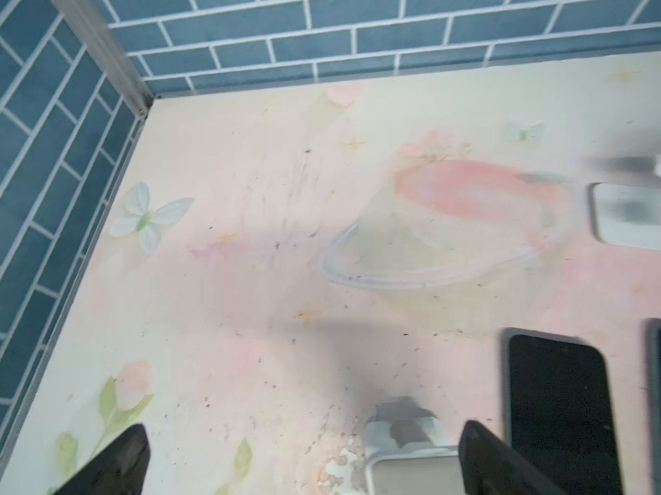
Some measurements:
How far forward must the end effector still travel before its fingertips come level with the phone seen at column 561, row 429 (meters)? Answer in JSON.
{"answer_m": 0.098}

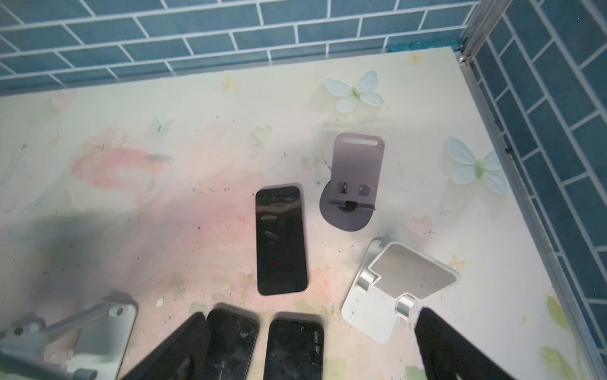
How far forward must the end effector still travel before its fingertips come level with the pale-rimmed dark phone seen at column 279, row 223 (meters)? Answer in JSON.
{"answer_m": 0.211}

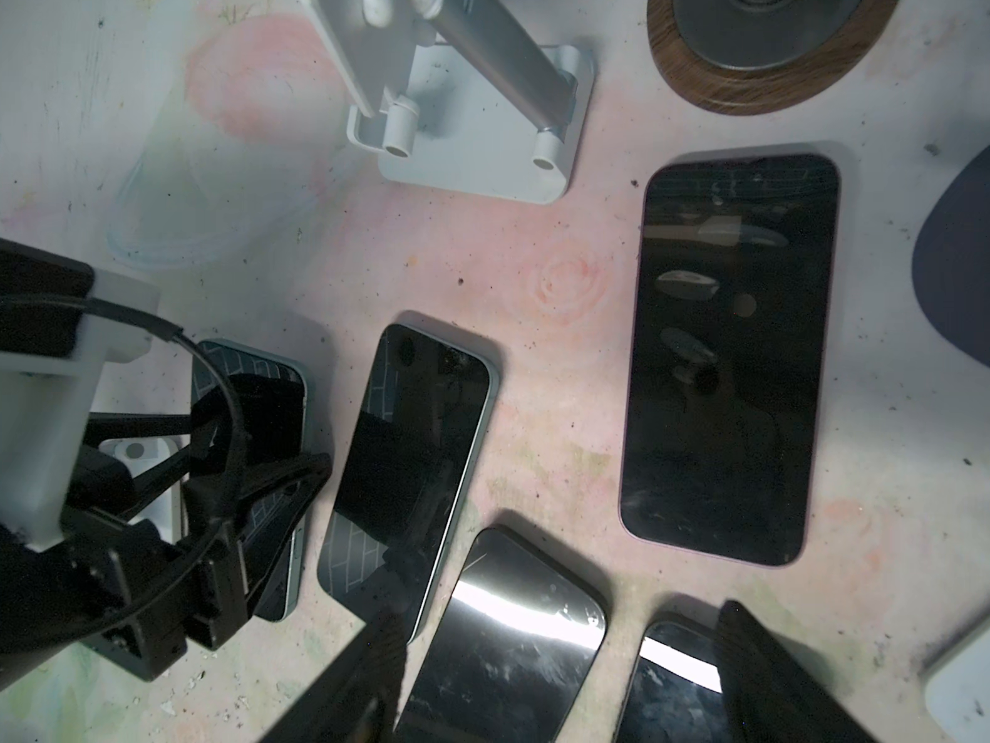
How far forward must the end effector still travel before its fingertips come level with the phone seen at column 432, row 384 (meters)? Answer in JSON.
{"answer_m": 0.129}

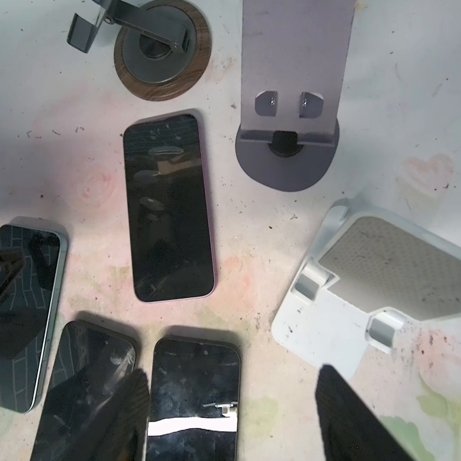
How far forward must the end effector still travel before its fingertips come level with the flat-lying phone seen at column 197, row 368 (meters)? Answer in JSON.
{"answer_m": 0.090}

